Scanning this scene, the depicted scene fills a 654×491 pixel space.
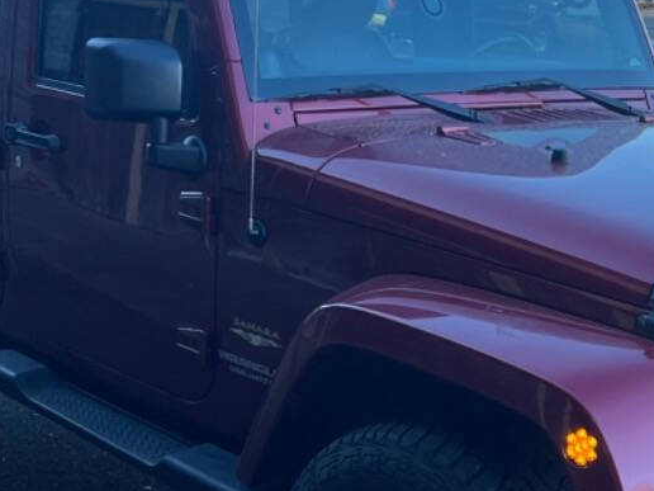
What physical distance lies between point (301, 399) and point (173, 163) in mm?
759

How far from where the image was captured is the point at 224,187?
3.52m

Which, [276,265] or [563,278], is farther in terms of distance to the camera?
[276,265]

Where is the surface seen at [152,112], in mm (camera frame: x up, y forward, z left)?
(316, 3371, 411)

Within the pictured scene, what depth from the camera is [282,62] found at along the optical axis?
3.60 metres

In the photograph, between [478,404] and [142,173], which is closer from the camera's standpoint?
[478,404]

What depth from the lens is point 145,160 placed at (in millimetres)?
3739

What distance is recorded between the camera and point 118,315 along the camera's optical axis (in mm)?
3950

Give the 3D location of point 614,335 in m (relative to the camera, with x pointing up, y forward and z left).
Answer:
(-0.18, 2.68, -0.56)

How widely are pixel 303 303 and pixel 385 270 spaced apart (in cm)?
29

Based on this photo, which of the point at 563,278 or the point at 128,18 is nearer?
the point at 563,278

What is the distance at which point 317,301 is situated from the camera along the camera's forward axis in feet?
10.8

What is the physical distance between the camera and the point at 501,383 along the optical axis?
2593mm

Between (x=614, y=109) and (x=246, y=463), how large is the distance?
1.54 meters

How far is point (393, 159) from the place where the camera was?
129 inches

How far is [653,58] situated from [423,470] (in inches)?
83.9

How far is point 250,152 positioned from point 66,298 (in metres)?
0.98

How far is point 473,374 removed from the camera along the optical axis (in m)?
2.65

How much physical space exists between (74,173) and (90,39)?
17.1 inches

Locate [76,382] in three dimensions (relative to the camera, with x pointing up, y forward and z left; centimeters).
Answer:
(-41, 425, 75)

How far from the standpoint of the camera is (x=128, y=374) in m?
3.95
